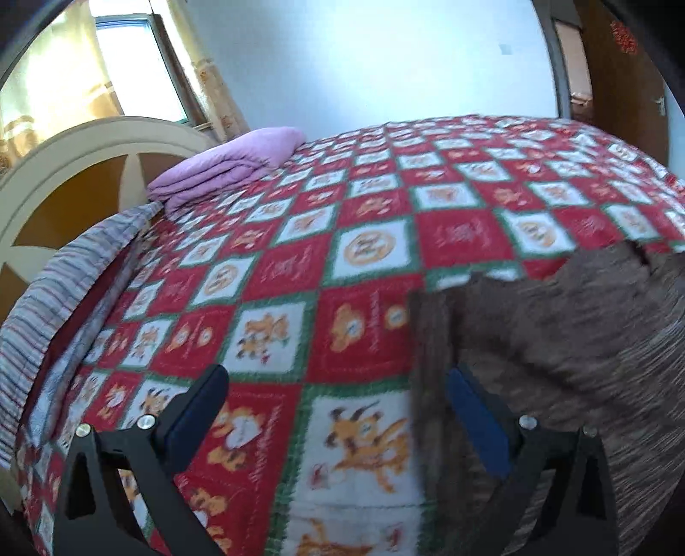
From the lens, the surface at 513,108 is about 49 inches away.
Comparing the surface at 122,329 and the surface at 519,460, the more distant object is the surface at 122,329.
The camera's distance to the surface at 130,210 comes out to 17 inches.
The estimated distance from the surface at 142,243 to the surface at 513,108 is 94 inches.
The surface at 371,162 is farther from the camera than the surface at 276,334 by 11 inches.
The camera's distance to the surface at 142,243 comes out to 26 inches.
